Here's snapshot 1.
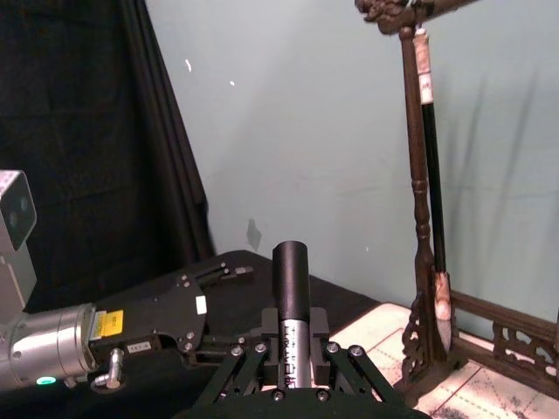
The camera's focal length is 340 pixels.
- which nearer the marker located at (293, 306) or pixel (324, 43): The marker located at (293, 306)
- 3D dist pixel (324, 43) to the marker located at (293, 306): 15.9 in
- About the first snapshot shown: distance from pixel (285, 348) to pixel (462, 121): 12.8 in
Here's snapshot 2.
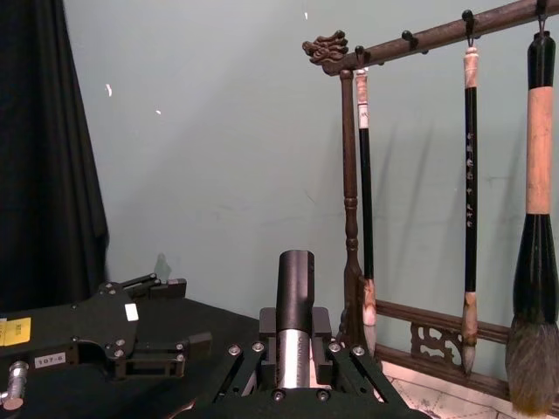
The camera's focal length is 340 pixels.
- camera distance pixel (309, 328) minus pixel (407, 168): -10.0 in
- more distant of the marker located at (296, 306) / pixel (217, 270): Pixel (217, 270)
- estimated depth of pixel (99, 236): 31.5 in
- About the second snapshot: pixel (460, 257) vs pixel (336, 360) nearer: Pixel (336, 360)
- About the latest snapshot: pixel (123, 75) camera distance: 27.0 in
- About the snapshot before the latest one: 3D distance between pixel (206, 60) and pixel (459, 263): 23.4 in
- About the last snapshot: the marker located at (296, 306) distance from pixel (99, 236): 30.3 in
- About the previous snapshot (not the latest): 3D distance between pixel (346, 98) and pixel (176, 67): 20.0 in
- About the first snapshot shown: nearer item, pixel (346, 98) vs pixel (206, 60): Pixel (346, 98)
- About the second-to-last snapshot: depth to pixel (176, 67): 31.4 in
